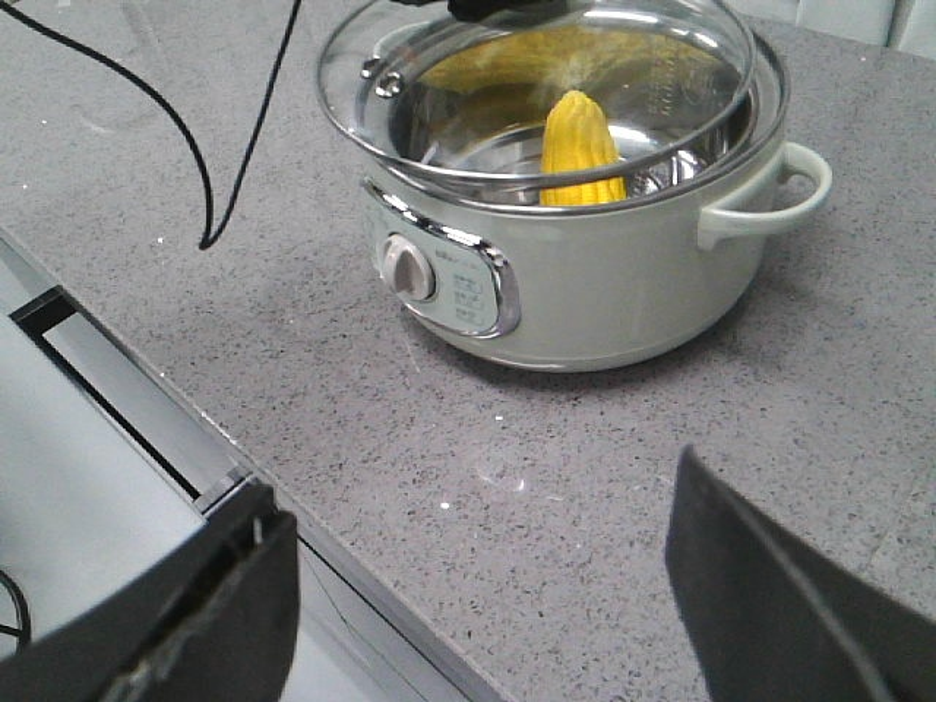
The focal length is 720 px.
> Measure the sideways offset of the corn @ [576, 139] from the jaws.
Options: right: 6.3 centimeters | left: 6.3 centimeters
right: 6.3 centimeters
> Distance of the corn @ [576, 139] from the lens?
Options: 43.9 centimeters | 20.4 centimeters
43.9 centimeters
> In the picture from the camera on the wrist, what's the up/down difference between the corn @ [576, 139] and the gripper's direction line?
Options: down: 2.8 centimeters | up: 2.8 centimeters
up: 2.8 centimeters
